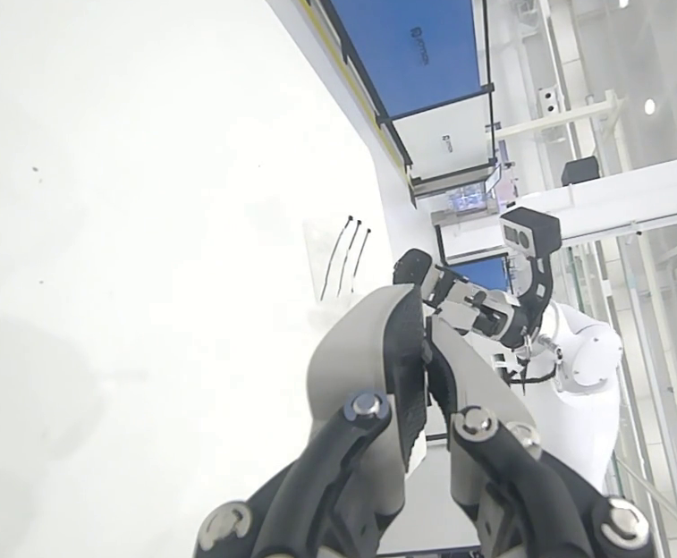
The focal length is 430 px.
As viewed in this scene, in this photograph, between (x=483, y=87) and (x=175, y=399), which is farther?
(x=483, y=87)

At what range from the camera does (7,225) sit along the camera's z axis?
0.189 m

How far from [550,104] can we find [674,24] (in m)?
1.416

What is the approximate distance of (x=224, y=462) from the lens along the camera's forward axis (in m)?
0.259

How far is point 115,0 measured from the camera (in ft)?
0.891

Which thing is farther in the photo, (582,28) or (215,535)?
(582,28)

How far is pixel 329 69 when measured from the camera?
91.16 inches

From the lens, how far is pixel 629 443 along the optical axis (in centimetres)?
445.2

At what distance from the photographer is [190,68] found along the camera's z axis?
0.324 m

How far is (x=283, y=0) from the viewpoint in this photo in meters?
1.876

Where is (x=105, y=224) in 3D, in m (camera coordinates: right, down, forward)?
(-0.112, -0.026, 0.231)

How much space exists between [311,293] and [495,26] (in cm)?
558.5

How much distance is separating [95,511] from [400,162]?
384.5 cm

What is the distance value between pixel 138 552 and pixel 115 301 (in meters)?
0.117

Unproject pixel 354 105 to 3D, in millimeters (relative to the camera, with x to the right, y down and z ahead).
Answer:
(122, -1087, 2693)

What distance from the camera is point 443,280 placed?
41.9 centimetres

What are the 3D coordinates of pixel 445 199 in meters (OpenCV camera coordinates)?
(1.219, -0.890, 4.501)

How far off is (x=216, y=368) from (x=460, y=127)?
3511 millimetres

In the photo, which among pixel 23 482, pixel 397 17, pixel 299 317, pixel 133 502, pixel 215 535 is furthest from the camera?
pixel 397 17

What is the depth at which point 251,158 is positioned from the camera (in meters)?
0.375

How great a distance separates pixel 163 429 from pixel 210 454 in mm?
37

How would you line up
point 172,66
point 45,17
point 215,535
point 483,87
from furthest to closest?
point 483,87 > point 172,66 > point 45,17 > point 215,535

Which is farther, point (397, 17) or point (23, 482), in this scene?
point (397, 17)
